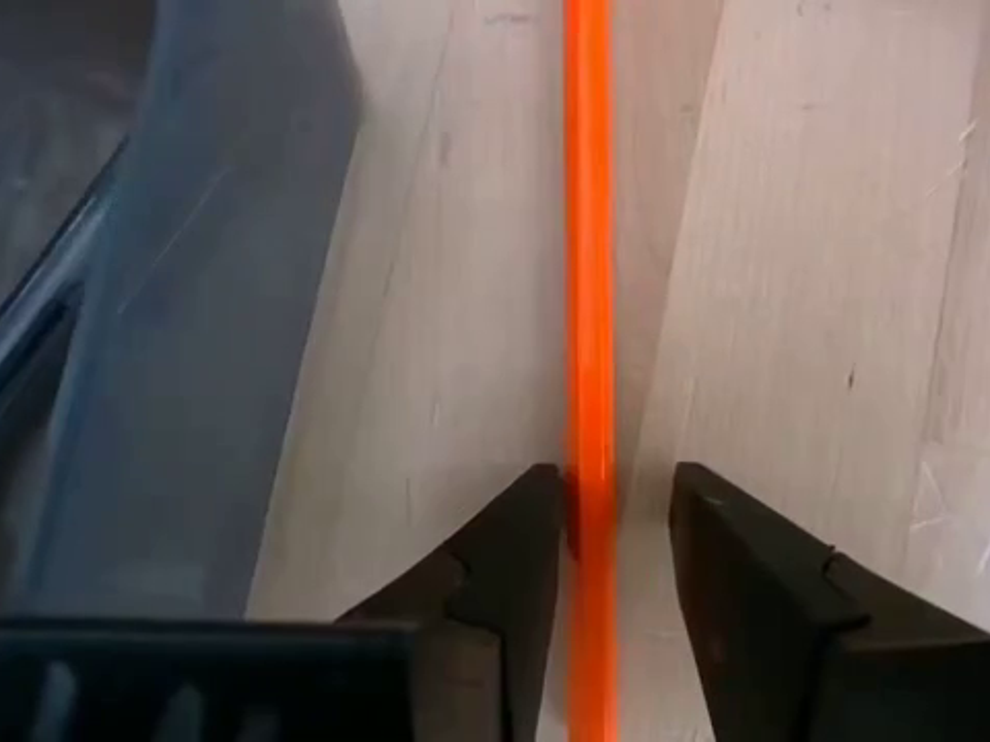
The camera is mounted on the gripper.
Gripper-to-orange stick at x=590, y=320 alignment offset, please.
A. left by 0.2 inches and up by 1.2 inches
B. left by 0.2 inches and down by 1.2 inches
A
